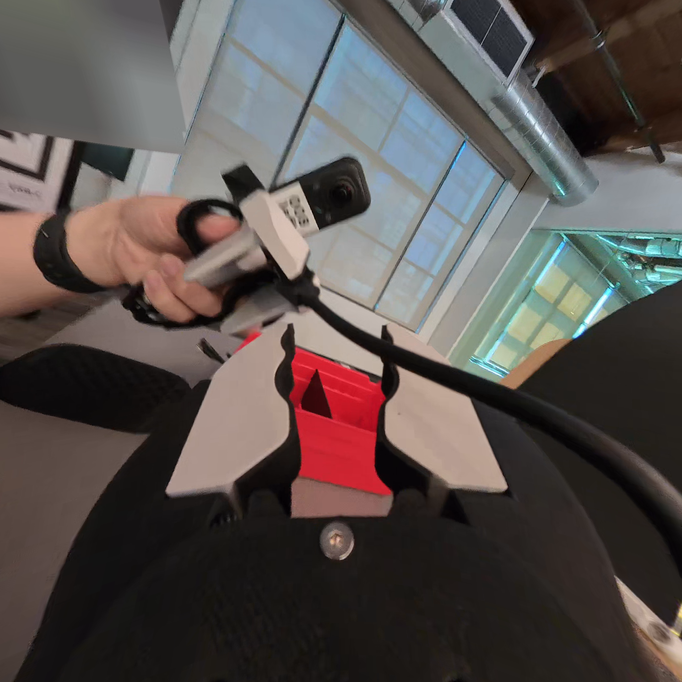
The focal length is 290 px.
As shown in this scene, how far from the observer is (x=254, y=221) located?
0.13 meters

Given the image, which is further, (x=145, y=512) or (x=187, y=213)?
(x=187, y=213)

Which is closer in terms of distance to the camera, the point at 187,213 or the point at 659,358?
the point at 187,213

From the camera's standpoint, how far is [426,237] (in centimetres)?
325.9

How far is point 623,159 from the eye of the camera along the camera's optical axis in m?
2.61

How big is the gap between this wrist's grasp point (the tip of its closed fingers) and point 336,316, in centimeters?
3.9

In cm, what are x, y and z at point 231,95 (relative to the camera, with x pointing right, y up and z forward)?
(-87.5, 196.5, 228.6)

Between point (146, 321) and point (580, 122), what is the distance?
4256mm

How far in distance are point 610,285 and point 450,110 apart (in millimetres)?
3867

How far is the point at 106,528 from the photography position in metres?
0.06

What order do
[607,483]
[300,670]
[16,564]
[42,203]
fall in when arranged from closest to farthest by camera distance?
[300,670], [16,564], [607,483], [42,203]

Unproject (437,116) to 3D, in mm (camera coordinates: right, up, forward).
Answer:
(950, 2206, 2810)

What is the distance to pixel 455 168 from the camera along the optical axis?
3.06 meters

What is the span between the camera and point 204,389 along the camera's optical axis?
89 millimetres

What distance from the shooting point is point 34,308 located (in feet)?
0.78

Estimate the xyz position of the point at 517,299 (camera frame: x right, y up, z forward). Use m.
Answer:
(2.498, 0.586, 4.053)

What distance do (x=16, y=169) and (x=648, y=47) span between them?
375.0cm

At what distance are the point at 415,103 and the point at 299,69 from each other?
3.604 ft

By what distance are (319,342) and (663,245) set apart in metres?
3.56

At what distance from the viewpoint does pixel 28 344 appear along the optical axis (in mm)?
1354

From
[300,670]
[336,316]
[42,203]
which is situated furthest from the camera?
[42,203]

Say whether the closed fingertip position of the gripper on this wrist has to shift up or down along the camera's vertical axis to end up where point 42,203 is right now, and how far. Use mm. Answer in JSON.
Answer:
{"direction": "up", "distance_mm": 302}

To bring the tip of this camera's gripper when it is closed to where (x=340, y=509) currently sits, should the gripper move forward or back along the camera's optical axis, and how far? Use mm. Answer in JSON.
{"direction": "forward", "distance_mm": 223}

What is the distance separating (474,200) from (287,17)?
7.811ft

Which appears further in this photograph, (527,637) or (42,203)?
(42,203)

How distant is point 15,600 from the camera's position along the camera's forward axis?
0.17 meters

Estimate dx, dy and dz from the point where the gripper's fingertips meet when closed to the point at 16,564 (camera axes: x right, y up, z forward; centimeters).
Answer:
(-21.3, -15.5, 4.4)
